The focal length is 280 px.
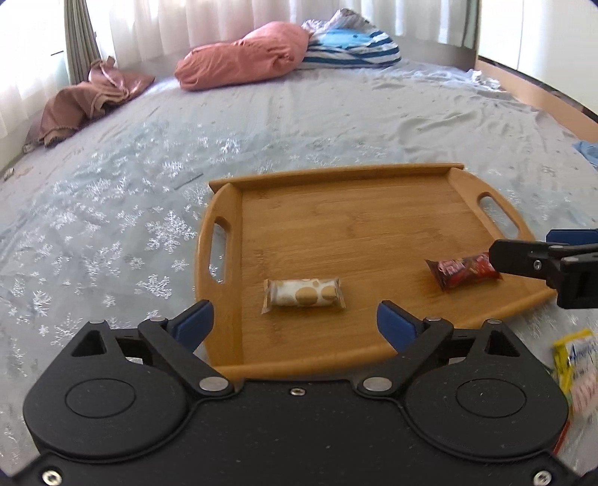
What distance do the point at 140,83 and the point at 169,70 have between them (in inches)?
10.12

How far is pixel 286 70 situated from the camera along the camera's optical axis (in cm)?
85.1

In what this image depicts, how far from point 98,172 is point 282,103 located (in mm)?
471

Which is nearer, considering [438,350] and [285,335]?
[438,350]

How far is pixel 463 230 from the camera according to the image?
29.5cm

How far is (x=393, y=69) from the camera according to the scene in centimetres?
99.5

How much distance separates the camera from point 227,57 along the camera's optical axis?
81.9 centimetres

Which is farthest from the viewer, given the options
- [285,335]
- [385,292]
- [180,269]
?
[180,269]

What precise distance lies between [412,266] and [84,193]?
53.6 centimetres

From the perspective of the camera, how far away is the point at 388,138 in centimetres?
46.8

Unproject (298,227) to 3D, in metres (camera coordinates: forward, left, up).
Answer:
(0.307, -0.001, 0.009)

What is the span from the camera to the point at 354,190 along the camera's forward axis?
13.88 inches

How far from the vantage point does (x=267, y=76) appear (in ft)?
2.763

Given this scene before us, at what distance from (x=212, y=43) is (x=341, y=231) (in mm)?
1457

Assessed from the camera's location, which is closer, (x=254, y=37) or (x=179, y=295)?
(x=179, y=295)

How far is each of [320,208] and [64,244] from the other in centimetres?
37.5

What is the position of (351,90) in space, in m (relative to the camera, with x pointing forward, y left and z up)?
(0.744, -0.158, 0.433)

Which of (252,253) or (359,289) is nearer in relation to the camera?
(359,289)

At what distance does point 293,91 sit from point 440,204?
23.57 inches

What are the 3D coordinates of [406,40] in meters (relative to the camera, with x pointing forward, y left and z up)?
(1.226, -0.623, 1.122)

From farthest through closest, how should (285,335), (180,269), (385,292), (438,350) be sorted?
1. (180,269)
2. (385,292)
3. (285,335)
4. (438,350)

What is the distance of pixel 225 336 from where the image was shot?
20.3cm

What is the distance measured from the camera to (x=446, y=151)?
453mm
